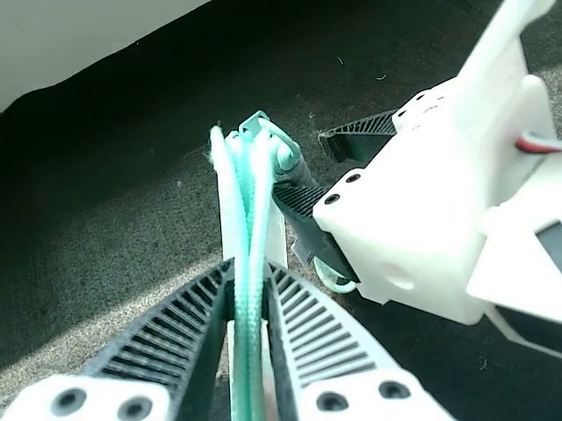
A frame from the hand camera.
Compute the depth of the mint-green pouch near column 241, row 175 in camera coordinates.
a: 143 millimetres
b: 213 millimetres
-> a
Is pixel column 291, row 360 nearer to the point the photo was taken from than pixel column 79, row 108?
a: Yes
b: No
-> a
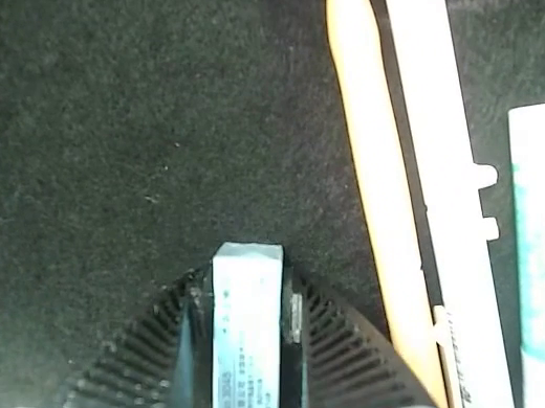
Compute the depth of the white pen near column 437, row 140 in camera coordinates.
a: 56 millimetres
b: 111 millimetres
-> b
